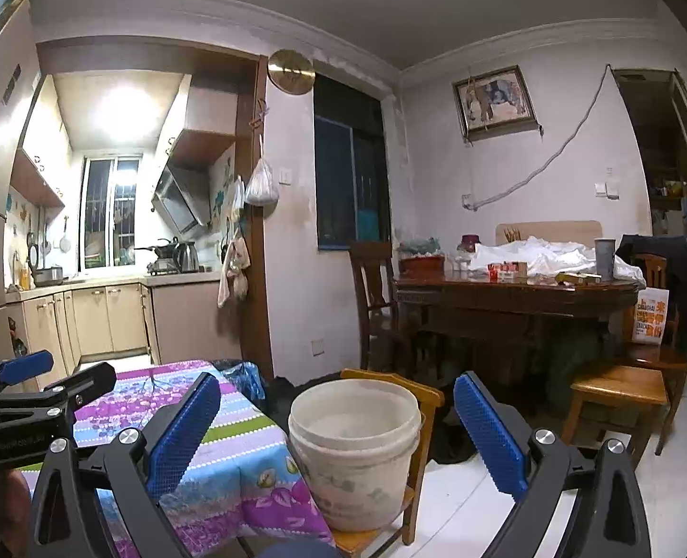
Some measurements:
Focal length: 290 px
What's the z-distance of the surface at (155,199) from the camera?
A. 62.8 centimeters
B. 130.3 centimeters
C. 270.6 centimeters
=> C. 270.6 centimeters
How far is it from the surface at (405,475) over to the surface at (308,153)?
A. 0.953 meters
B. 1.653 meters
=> B. 1.653 meters
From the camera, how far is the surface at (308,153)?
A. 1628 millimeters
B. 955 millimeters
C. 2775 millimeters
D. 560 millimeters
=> A. 1628 millimeters
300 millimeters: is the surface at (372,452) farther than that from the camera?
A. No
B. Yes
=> B. Yes
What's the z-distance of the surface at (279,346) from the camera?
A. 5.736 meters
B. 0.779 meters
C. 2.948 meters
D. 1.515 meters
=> D. 1.515 meters
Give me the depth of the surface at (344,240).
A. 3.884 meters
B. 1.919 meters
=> B. 1.919 meters
